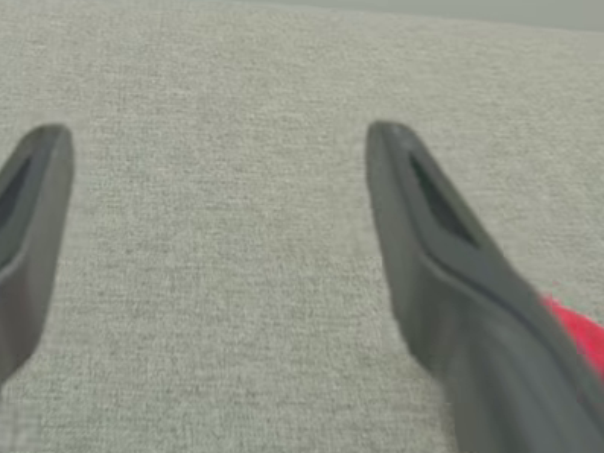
Question: in the picture how much farther away the spot at pixel <449, 82> is than the spot at pixel <423, 225>
Answer: 11.5 inches.

Question: I'm trying to tell which is farther from the camera, the spot at pixel <111, 292> or the spot at pixel <46, 41>.
Answer: The spot at pixel <46, 41>.

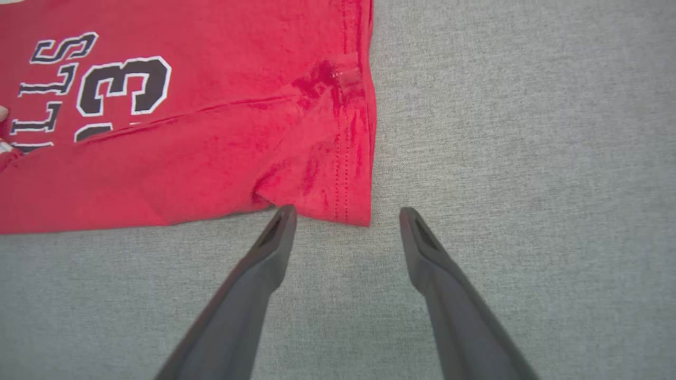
Question: in the picture how much farther away the spot at pixel <121, 263> is than the spot at pixel <311, 116>
Answer: 1.2 inches.

